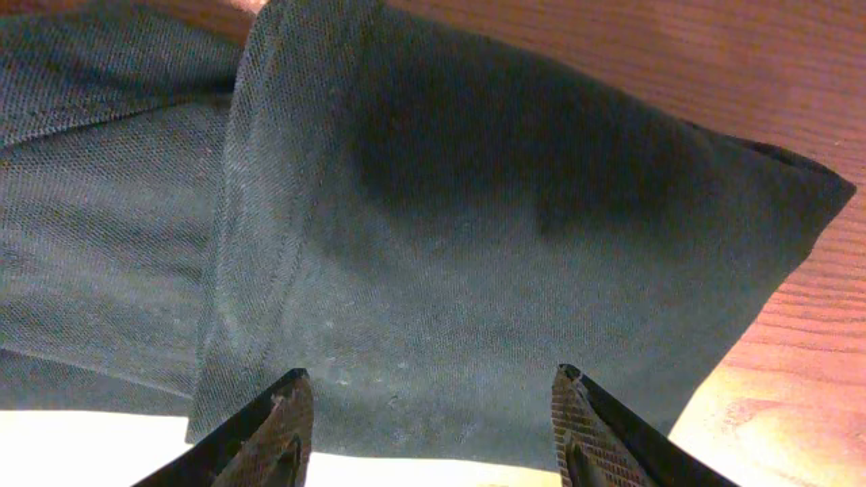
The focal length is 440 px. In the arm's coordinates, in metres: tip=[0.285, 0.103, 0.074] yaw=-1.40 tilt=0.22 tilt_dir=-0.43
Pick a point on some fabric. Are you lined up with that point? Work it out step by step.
Fabric: pixel (416, 221)
Going straight down, the gripper lands at: (405, 286)
Offset right in the picture ≈ 0.002 m
Offset up in the picture ≈ 0.026 m
Picture right, in the arm's axes = (cos(yaw), sin(yaw)) = (cos(-1.40), sin(-1.40)) = (0.170, -0.985)
Picture up, in the arm's axes = (-sin(yaw), cos(yaw)) = (0.985, 0.170)
Move = offset right × picture right + offset up × picture up = 0.002 × (0.170, -0.985) + 0.026 × (0.985, 0.170) = (0.026, 0.002) m
Target = tip + move = (0.285, 0.103) + (0.026, 0.002) = (0.311, 0.105) m
Length of the move = √(0.026² + 0.002²) = 0.026 m
Lined up (within 0.02 m)? 0.026 ≥ 0.02, so no
